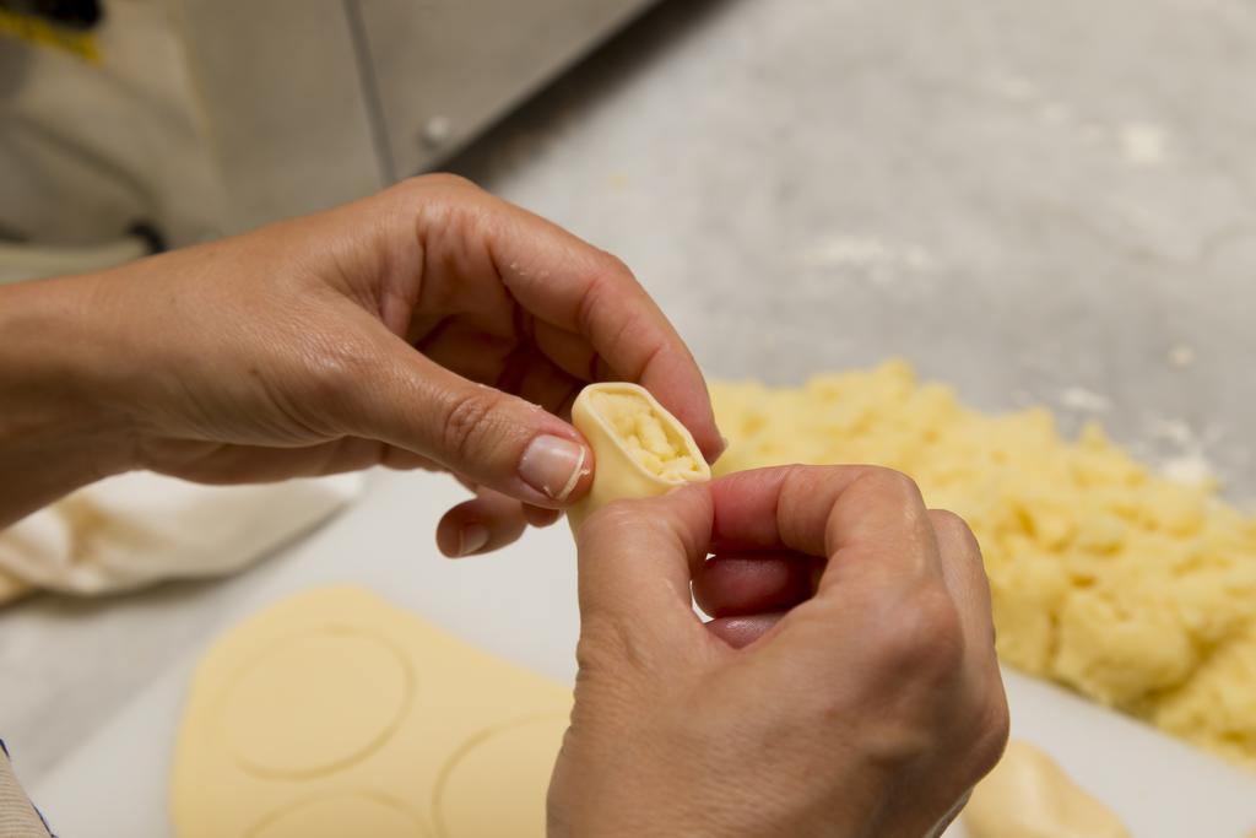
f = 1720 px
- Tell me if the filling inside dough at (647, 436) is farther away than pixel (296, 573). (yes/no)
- No.
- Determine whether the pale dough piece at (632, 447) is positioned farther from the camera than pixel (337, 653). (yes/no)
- No.
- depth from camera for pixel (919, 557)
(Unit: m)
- It's 0.333 m away.
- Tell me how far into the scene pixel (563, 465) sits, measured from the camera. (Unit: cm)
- About 39.0 cm.
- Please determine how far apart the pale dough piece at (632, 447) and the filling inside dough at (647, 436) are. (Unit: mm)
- ~5 mm
